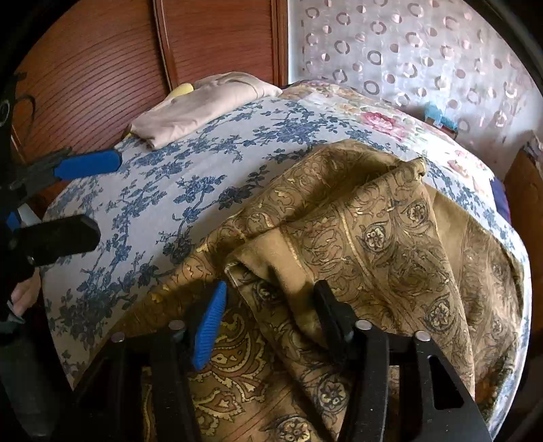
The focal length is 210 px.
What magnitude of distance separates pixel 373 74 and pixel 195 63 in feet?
4.82

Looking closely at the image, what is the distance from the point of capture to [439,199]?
128mm

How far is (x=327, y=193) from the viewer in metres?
0.14

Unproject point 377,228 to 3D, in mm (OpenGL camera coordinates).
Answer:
(62, 2, -112)

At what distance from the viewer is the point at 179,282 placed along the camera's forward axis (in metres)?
0.11

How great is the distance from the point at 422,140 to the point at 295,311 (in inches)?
40.18

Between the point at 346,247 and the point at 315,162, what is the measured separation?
0.07m

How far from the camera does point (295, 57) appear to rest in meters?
1.51

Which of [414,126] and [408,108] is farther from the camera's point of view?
[408,108]

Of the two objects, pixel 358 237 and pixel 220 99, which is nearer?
pixel 358 237

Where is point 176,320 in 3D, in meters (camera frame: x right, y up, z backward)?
(-0.038, -0.035, -0.073)

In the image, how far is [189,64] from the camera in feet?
1.93

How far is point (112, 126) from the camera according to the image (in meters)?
0.52

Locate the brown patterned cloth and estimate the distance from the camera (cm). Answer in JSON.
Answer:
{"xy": [390, 238], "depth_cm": 11.0}

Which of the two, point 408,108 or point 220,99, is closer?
point 220,99

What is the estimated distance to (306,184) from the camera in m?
0.14

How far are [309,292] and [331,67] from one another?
206.7 cm

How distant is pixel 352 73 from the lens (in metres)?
1.35
